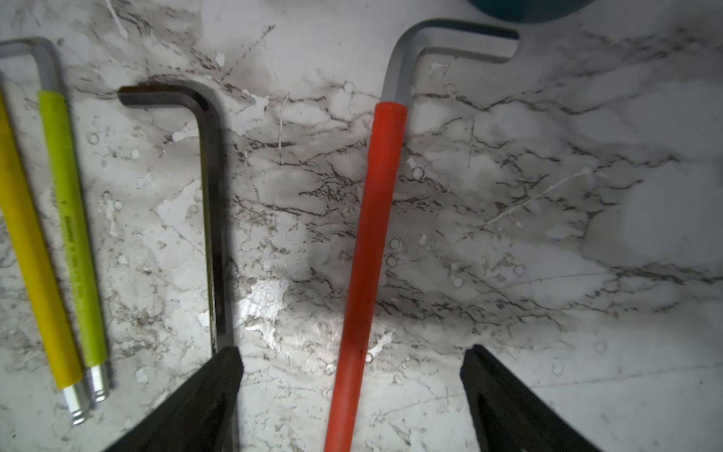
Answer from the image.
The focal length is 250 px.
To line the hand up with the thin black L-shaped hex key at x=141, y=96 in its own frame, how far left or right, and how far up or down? Left: 9.3 cm, up: 8.4 cm
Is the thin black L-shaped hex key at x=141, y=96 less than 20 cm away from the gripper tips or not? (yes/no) Yes
